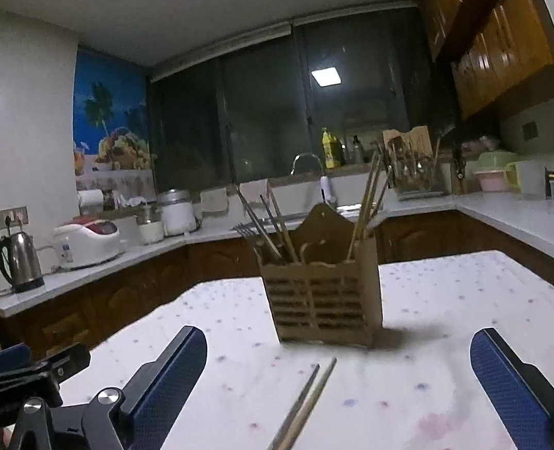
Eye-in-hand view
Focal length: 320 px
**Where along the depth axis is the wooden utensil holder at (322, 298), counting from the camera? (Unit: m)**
Approx. 0.384 meters

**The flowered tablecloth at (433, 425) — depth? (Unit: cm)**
Approx. 19.9 centimeters

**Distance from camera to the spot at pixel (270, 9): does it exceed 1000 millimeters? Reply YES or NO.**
YES

